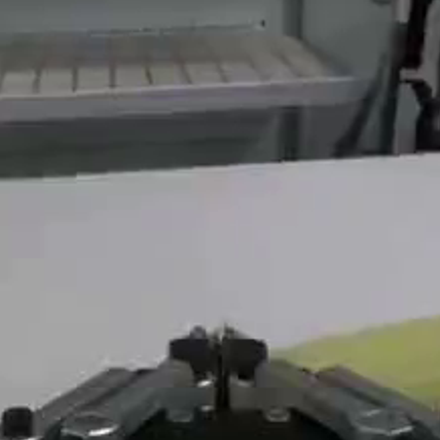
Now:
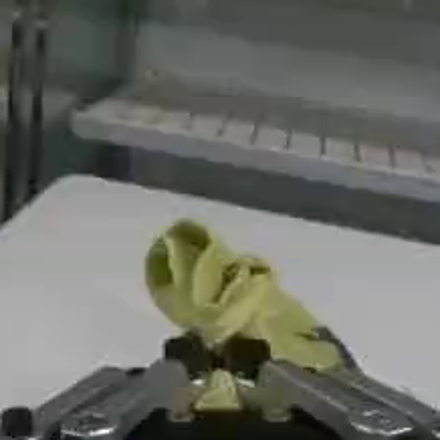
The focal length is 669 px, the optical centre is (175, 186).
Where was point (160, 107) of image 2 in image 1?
out of view
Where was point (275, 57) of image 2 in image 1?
out of view
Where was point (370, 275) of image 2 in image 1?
[11, 231]
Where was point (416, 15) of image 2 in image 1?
out of view
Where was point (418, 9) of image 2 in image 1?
out of view
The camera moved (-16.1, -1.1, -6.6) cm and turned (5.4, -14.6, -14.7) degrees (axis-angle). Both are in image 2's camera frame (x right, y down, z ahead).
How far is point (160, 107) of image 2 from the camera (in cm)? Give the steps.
In image 1: out of view, so can't triangulate
Depth by eye ≈ 122.2 cm
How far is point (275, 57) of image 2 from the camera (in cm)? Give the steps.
In image 1: out of view, so can't triangulate
Depth by eye ≈ 138.0 cm
